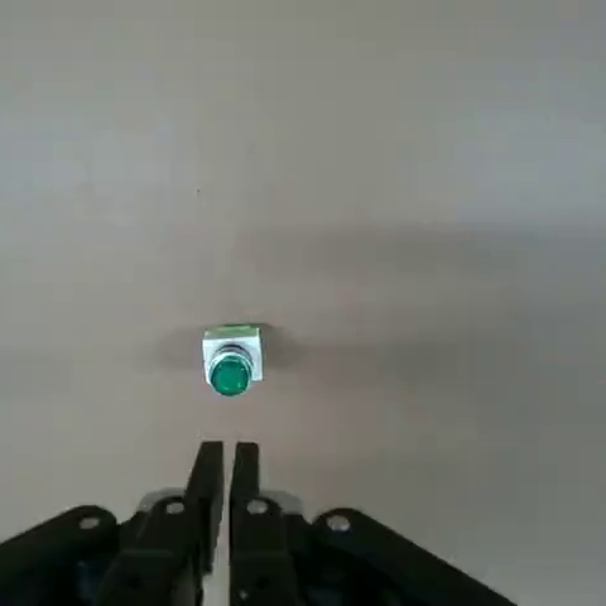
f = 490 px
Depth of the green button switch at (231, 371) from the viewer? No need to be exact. ~0.29 m
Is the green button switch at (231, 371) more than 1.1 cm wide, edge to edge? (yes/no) Yes
